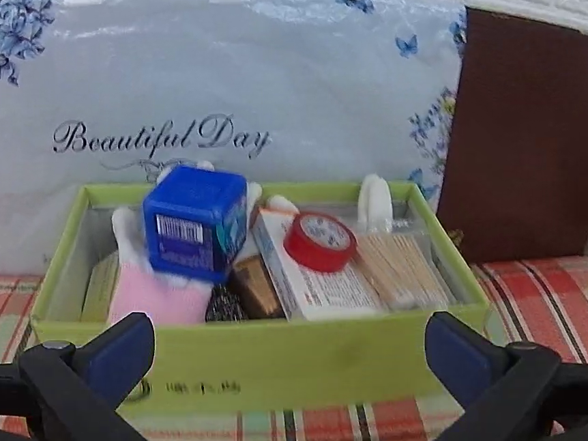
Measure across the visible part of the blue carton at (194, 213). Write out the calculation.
Real size ≈ 7.0 cm
Opposite edges: (185, 276), (202, 169)
Size in the image = sqrt((202 - 185)^2 + (276 - 169)^2) = 108 px
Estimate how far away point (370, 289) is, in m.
0.33
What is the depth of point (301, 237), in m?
0.33
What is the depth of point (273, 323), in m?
0.27
